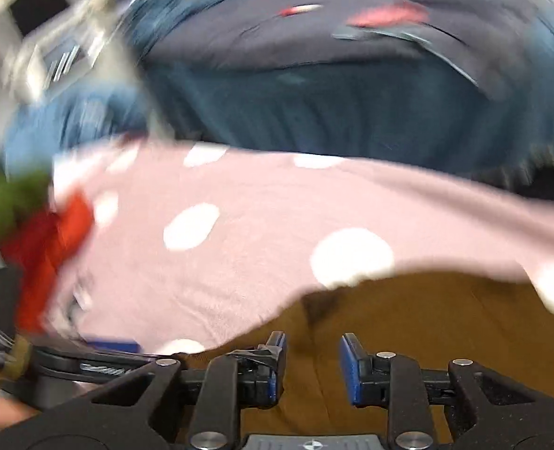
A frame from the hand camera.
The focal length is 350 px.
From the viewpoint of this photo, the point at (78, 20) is 922 millimetres away.
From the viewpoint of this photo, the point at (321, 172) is 460 millimetres away.
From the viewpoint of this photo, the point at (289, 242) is 395 millimetres away.
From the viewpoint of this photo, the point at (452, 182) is 352 millimetres away.
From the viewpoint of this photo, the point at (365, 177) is 424 millimetres away.
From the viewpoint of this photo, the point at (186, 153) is 623 millimetres away.
